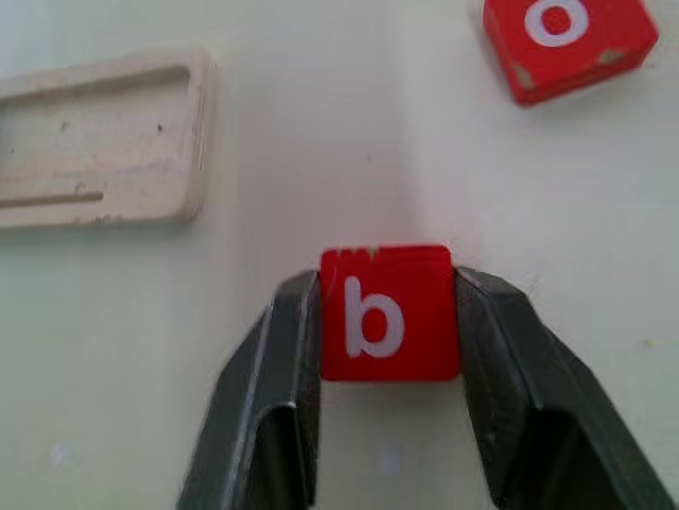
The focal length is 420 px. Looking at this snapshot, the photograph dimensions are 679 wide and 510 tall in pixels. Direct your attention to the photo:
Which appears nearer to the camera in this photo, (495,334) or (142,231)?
(495,334)

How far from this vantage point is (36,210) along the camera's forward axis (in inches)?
5.32

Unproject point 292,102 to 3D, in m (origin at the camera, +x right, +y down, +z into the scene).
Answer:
(-0.012, -0.045, 0.123)

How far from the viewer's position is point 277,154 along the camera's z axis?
12.1 cm

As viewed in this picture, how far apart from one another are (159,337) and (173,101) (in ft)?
0.240

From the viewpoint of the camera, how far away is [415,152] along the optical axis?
0.367ft

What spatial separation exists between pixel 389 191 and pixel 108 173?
89 mm

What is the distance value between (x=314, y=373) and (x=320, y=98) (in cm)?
8.1

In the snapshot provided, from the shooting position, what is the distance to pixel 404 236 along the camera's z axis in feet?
0.357

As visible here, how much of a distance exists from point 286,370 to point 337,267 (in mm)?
36

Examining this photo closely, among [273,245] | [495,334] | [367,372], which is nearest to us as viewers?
[495,334]

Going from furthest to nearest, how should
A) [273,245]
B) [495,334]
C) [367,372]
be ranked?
1. [273,245]
2. [367,372]
3. [495,334]

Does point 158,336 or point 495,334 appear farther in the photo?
point 158,336

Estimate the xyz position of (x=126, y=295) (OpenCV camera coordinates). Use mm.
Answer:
(-61, 12, 123)

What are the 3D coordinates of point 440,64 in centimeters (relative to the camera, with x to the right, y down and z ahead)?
(2.9, -5.2, 11.4)

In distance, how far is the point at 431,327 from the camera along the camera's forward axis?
8.9 cm

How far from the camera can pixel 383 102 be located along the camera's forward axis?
117 mm

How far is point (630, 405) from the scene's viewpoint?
0.290 feet

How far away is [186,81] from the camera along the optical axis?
132 millimetres

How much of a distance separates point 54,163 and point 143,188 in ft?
0.128

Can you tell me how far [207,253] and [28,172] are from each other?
0.076 metres

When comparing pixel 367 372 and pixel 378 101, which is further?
pixel 378 101

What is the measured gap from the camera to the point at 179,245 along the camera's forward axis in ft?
0.401
